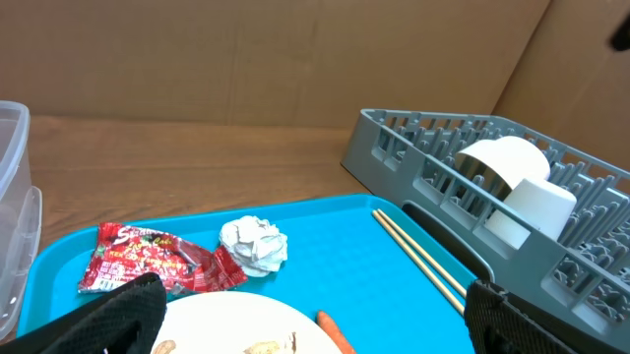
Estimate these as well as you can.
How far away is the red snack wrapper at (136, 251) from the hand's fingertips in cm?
24.4 cm.
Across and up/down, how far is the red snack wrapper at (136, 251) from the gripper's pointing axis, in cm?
15.8 cm to the left and 10.9 cm down.
